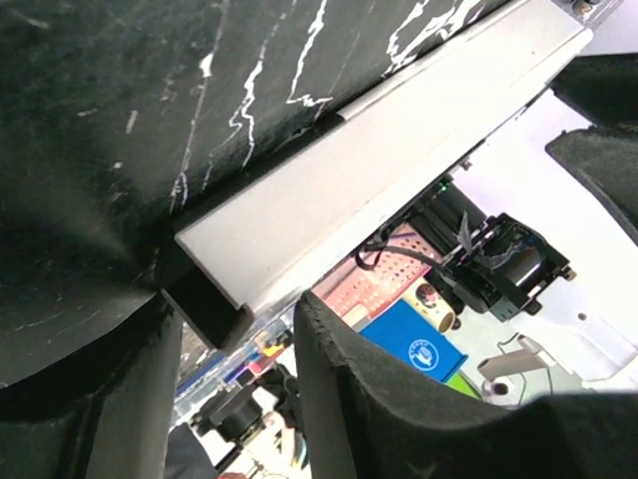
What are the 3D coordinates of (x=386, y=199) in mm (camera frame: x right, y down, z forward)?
(15, -9, 126)

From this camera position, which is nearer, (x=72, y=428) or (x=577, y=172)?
(x=72, y=428)

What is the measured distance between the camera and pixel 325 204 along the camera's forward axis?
0.111 meters

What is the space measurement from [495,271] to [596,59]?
0.341 meters

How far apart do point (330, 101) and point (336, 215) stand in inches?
1.10

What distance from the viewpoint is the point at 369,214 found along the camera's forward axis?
125 millimetres

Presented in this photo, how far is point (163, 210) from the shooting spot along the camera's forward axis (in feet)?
0.318

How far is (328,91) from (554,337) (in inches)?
19.00

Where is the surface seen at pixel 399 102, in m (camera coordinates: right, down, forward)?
(0.019, -0.033, 0.133)

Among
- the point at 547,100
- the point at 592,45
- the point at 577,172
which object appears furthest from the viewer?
the point at 547,100

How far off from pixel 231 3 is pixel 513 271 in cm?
50.1

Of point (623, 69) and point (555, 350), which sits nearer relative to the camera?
point (623, 69)

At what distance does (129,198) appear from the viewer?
8.3 centimetres

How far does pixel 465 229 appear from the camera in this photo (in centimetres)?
55.1

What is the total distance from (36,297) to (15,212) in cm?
2.8

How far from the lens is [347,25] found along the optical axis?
3.71 inches

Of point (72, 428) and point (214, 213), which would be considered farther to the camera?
point (214, 213)

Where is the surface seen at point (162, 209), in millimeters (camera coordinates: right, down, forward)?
(-29, -5, 96)

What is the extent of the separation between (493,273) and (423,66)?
412 millimetres

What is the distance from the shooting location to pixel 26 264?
73 millimetres

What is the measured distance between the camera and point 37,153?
5.6cm

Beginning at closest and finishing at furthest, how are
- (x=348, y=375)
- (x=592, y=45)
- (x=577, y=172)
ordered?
(x=348, y=375), (x=577, y=172), (x=592, y=45)

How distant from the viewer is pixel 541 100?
0.751 meters
